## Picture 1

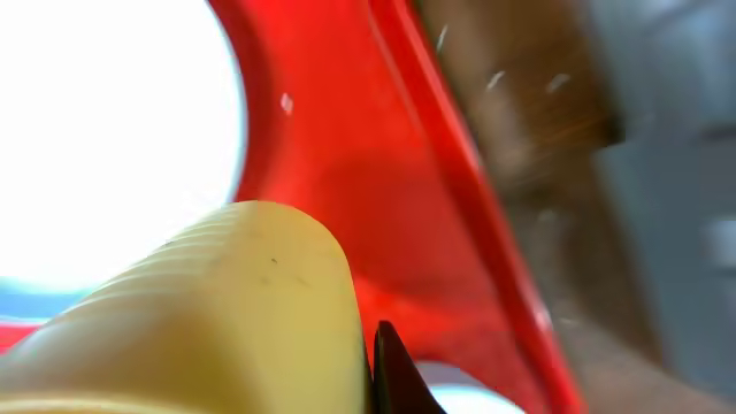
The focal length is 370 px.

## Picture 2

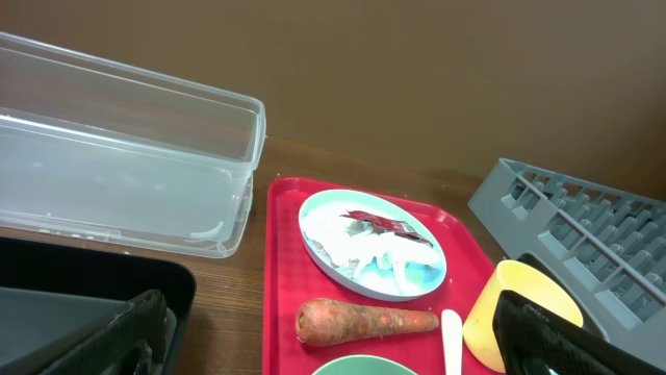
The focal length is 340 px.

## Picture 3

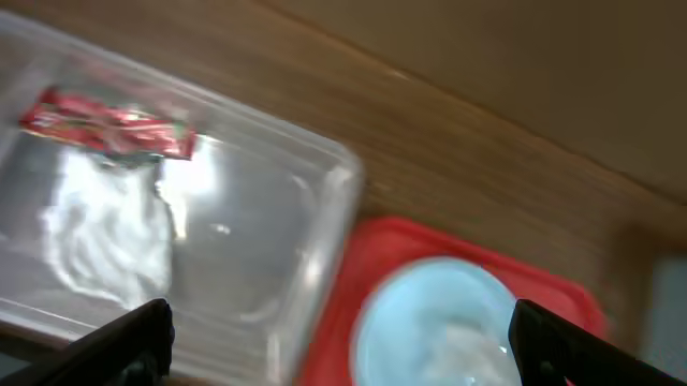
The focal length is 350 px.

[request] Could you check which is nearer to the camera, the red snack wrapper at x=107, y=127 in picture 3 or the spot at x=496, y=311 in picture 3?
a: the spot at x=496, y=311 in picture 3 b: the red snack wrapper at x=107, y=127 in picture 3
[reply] b
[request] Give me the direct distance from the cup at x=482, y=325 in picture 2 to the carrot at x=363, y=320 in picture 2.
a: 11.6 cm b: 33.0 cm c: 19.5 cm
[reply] a
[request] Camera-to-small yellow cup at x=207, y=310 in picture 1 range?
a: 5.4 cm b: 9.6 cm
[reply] a
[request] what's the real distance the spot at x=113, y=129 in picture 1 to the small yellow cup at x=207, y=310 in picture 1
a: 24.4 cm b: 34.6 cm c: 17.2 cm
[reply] c
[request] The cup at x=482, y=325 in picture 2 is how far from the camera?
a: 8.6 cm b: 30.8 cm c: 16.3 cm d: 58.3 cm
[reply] b
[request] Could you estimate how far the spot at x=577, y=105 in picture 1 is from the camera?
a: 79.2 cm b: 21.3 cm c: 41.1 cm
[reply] b
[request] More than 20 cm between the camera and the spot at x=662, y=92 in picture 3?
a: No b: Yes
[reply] b
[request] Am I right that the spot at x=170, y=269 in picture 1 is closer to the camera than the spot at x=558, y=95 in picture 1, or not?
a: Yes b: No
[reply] a
